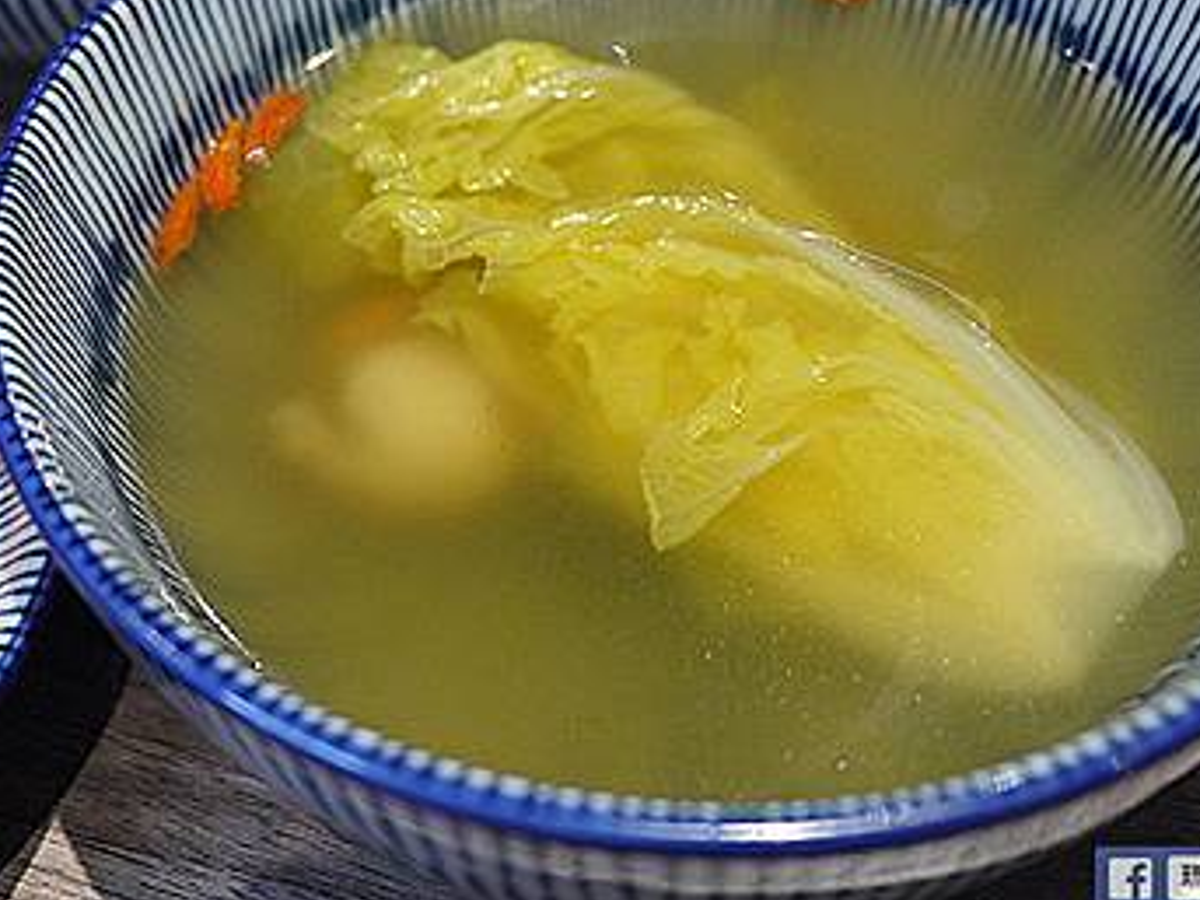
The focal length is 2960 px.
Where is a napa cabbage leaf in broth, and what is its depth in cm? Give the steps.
Location: (736, 365)
Endpoints: (323, 99), (1121, 611)
Size in pixels = √((1121 - 323)² + (611 - 99)²) = 948 px
Real size ≈ 9.6 cm
Distance = focal length × real size / size in pixels = 2960 × 9.6 / 948 = 30.0 cm
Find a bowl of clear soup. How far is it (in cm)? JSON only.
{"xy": [708, 348], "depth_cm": 30.1}
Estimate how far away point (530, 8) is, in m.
0.343
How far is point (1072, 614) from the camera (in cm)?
27.6
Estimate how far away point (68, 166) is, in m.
0.297
